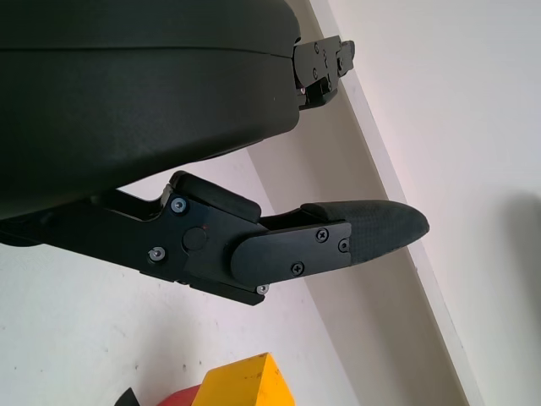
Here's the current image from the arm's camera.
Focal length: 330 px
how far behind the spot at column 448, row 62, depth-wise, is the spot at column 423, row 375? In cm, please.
It's 16.1cm farther away.
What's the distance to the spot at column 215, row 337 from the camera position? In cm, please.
Looks like 34.1cm.
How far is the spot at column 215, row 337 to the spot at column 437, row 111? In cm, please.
It comes to 46.6cm.
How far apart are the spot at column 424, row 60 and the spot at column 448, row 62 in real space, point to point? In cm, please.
Looks like 3.6cm.
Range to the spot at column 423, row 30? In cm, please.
The spot at column 423, row 30 sits about 49.4cm away.
